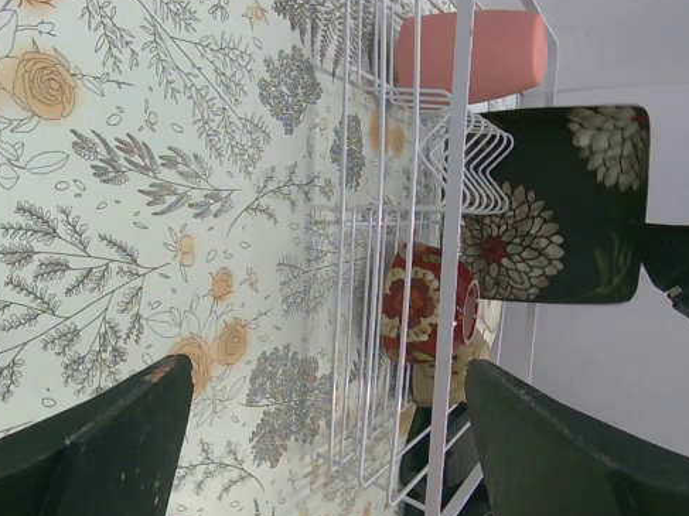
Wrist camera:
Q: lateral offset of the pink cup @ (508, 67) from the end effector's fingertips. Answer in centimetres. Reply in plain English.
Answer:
The lateral move that lines the hand up with the pink cup @ (508, 67) is 13.2 centimetres to the right.
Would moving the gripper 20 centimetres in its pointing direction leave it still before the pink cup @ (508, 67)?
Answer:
yes
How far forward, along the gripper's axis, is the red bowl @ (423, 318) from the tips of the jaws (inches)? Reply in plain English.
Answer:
The approach-axis offset between the TCP and the red bowl @ (423, 318) is 8.2 inches.
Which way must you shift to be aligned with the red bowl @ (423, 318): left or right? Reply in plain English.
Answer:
To grasp the red bowl @ (423, 318), the jaws have to slide right.
